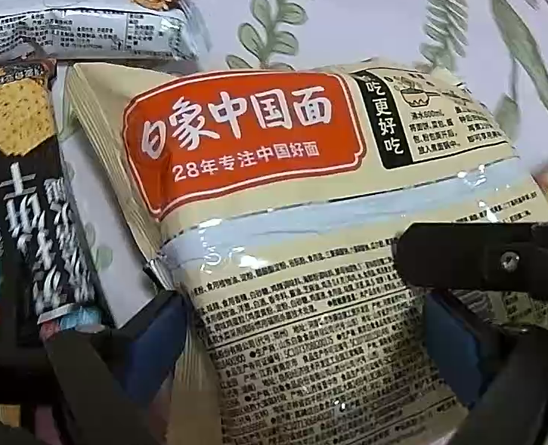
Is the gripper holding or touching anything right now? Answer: Its jaws are positioned around the lower part of the nearest large packet, but it isn't clear whether they have gripped it.
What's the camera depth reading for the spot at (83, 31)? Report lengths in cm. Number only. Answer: 20.3
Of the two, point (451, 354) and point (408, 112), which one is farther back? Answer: point (408, 112)
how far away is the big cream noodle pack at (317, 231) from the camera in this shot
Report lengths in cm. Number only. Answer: 15.5
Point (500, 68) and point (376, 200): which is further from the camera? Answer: point (500, 68)
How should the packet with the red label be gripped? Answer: Gently, to avoid crushing the contents.
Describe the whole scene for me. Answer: A cream instant noodle packet with a red label and Chinese writing fills most of the view, with dark gripper jaws in front of it. To its left is part of a black packet with a cracker pictured on it, and another packet is partly visible at the top left. They rest on a pale surface with a green leaf pattern.
